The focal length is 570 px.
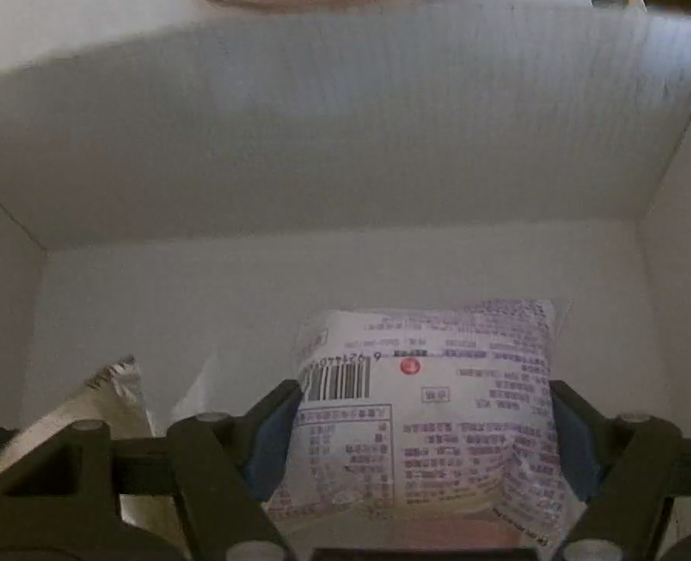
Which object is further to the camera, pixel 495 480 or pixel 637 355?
pixel 637 355

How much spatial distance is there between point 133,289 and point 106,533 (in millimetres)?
191

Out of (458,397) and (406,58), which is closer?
(458,397)

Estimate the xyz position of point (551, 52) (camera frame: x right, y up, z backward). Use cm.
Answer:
(5.6, 6.4, -14.3)

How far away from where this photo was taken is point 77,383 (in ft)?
0.741

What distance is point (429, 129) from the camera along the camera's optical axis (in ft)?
0.581

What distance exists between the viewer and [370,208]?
0.221 m

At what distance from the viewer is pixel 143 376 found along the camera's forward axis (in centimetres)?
22.2

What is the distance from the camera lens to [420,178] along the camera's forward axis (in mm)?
201

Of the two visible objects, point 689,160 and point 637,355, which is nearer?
point 689,160

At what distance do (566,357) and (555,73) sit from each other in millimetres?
103

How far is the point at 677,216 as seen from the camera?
0.560 feet

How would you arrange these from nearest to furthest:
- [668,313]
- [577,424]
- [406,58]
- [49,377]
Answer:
1. [577,424]
2. [406,58]
3. [668,313]
4. [49,377]

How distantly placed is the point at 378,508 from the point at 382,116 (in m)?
0.116

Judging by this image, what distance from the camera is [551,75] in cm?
15.1

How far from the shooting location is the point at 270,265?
234 mm

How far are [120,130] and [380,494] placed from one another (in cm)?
14.5

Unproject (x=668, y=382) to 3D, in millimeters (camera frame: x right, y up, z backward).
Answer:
(115, -38, -181)

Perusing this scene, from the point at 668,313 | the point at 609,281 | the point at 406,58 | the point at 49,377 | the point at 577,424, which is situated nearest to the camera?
the point at 577,424

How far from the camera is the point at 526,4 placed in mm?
131

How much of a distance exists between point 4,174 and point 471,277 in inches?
7.70

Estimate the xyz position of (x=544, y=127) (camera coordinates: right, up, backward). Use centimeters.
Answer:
(6.3, 4.9, -17.2)

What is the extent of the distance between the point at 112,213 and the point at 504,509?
0.191m
